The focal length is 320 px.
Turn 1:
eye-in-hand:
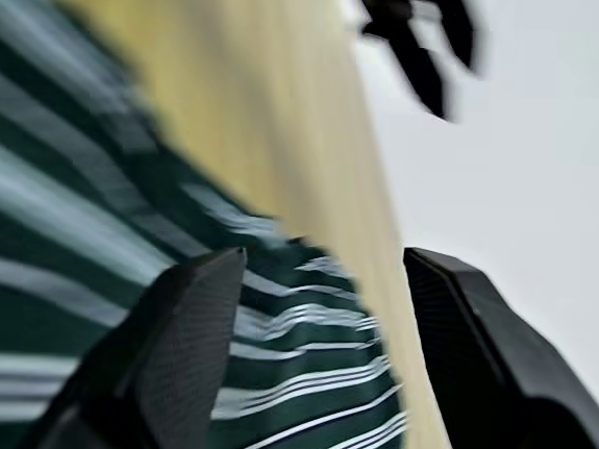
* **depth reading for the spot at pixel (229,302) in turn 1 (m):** 0.090
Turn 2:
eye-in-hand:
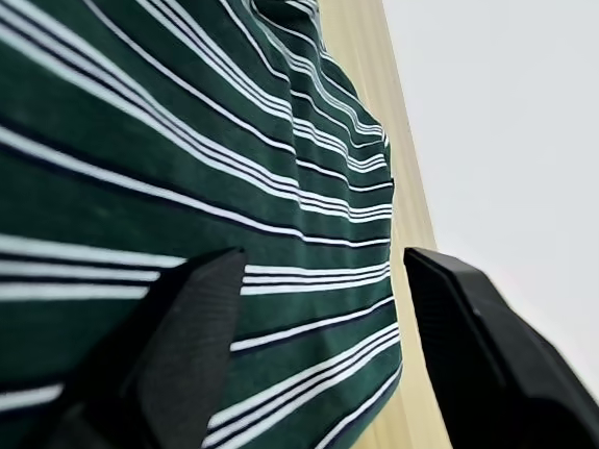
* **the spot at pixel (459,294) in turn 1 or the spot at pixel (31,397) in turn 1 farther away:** spot at pixel (31,397) in turn 1
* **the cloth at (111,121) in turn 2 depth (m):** 0.089
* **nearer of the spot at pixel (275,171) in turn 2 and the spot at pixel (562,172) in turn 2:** spot at pixel (275,171) in turn 2
